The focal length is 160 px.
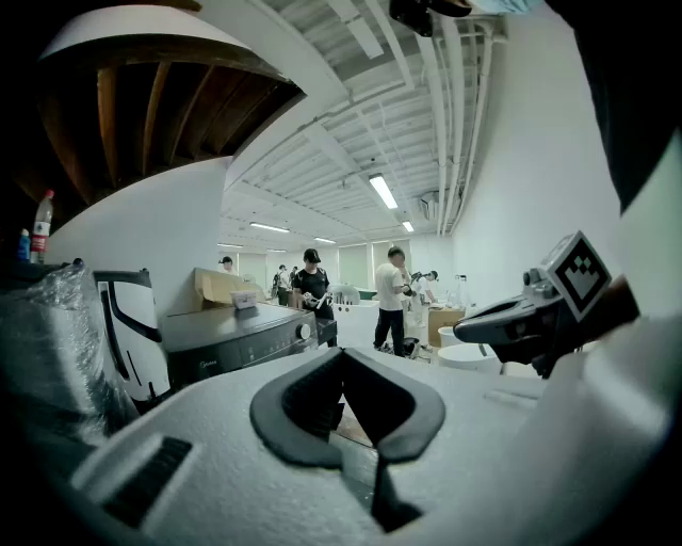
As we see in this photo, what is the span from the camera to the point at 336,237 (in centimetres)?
573.0

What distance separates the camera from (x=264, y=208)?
145.51 inches

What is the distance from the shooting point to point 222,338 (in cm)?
40.0

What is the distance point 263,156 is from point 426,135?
6.645ft

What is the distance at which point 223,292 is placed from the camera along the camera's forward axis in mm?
1089

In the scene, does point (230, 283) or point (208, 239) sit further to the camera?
point (208, 239)

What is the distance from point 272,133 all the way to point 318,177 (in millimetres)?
1404

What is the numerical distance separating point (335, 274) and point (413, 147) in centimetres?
457.5

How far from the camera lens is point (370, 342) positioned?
303.5 centimetres

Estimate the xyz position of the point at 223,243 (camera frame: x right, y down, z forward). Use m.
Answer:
(-3.972, -0.871, 4.618)

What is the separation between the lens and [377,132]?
1584 mm

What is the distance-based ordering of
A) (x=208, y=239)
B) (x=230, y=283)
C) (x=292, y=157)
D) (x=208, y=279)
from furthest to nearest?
(x=292, y=157)
(x=208, y=239)
(x=230, y=283)
(x=208, y=279)

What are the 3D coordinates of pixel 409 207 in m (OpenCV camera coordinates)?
(1.768, -1.642, 3.898)

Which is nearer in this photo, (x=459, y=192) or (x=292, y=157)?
(x=292, y=157)

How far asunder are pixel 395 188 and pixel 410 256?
116.38 inches

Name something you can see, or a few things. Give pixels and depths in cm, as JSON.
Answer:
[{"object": "machine", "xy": [230, 335], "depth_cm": 42.8}]

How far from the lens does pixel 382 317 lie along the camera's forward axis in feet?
7.669

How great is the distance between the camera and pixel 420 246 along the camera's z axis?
16.982 feet
